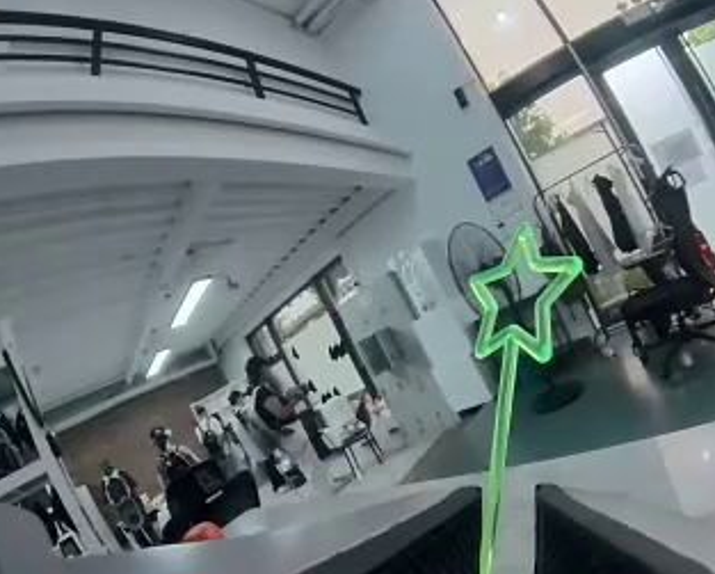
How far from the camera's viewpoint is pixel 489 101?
306.2cm

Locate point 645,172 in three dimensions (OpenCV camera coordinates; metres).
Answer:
(2.328, -1.077, 2.199)

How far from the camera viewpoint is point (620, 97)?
92.28 inches

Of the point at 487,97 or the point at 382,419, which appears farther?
the point at 382,419

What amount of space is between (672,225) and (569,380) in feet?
4.574

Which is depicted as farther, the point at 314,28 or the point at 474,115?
the point at 314,28

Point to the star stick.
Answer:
[501, 444]

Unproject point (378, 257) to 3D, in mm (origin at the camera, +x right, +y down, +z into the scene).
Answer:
(226, -342, 4105)

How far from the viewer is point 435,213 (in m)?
3.498

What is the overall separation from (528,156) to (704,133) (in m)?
1.682

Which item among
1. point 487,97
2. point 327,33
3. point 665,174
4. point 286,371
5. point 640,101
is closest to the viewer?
point 665,174

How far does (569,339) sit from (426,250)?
1630mm

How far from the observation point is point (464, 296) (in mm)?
3264

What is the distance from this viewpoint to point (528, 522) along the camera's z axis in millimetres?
250

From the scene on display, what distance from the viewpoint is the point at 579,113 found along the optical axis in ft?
8.549

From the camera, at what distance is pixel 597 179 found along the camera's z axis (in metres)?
2.284

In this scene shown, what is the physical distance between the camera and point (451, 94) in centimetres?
321.4

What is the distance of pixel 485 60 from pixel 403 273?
237.7cm
